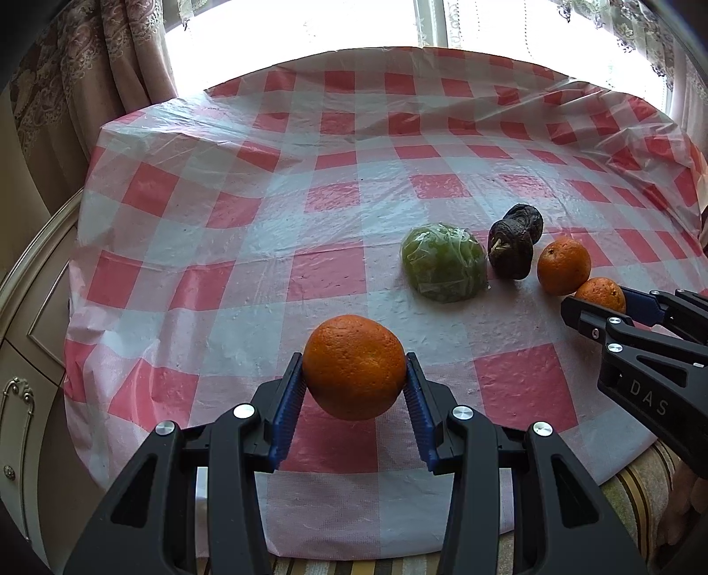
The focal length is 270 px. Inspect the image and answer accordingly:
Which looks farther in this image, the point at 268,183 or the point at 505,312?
the point at 268,183

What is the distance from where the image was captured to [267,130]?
14.32 inches

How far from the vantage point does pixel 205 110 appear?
0.33 metres

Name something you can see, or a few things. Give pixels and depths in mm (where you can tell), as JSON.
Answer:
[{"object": "red-and-white checked tablecloth", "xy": [266, 221], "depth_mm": 261}, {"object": "cream cabinet", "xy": [27, 336]}]

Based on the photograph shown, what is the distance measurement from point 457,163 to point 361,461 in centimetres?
33.4

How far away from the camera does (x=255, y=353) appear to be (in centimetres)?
16.2

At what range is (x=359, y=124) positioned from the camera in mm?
393

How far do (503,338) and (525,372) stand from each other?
25 mm

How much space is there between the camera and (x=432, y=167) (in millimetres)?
296

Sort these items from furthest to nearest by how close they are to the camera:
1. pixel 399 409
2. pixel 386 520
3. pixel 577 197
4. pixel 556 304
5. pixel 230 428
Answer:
pixel 577 197 > pixel 556 304 > pixel 399 409 > pixel 386 520 > pixel 230 428

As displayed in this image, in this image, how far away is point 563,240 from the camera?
0.449 ft

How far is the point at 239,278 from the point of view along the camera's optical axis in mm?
211

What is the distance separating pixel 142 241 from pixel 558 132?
702 millimetres

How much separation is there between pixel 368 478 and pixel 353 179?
289 millimetres

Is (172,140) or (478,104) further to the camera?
(478,104)

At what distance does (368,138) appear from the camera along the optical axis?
39.2 cm

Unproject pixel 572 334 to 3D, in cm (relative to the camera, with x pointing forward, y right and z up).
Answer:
(13.5, 14.2, -2.6)

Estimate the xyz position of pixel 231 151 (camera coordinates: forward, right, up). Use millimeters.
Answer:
(292, -161, 185)
